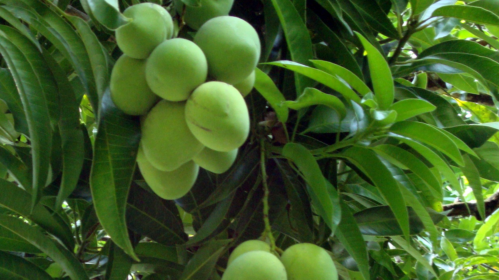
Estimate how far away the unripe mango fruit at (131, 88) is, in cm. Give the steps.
Edge pixels: (134, 58), (134, 115)
Actual size ≈ 7.6 cm
Size in pixels = 115 − 58 = 57 px
Focal length ≈ 580 px
Depth = focal length × actual size ÷ size in pixels = 580 × 7.6 ÷ 57 = 77.3 cm
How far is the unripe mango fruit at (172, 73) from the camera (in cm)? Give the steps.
Edge pixels: (176, 38), (176, 101)
Actual size ≈ 7.7 cm
Size in pixels = 101 − 38 = 63 px
Depth = focal length × actual size ÷ size in pixels = 580 × 7.7 ÷ 63 = 70.9 cm
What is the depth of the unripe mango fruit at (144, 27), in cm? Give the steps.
Edge pixels: (115, 31), (174, 31)
Actual size ≈ 7.4 cm
Size in pixels = 174 − 115 = 59 px
Depth = focal length × actual size ÷ size in pixels = 580 × 7.4 ÷ 59 = 72.7 cm
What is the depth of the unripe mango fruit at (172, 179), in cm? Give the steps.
Edge pixels: (136, 160), (197, 176)
Actual size ≈ 8.9 cm
Size in pixels = √((197 − 136)² + (176 − 160)²) = 63 px
Depth = focal length × actual size ÷ size in pixels = 580 × 8.9 ÷ 63 = 81.9 cm
